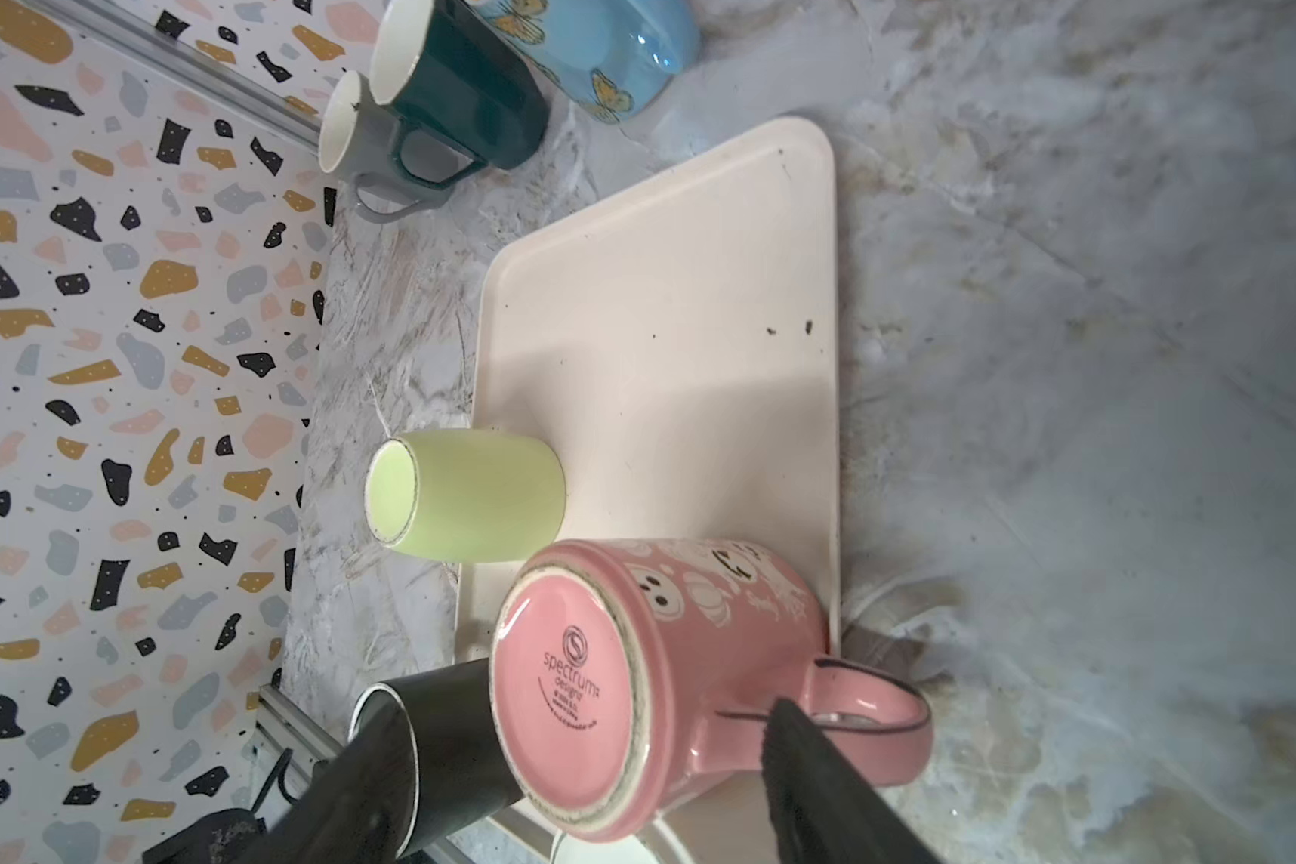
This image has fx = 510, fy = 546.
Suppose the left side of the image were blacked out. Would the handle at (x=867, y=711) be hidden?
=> no
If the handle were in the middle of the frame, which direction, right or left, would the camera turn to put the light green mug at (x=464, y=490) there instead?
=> left
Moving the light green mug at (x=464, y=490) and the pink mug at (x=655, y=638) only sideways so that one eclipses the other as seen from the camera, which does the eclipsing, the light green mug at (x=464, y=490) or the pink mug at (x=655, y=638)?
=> the pink mug
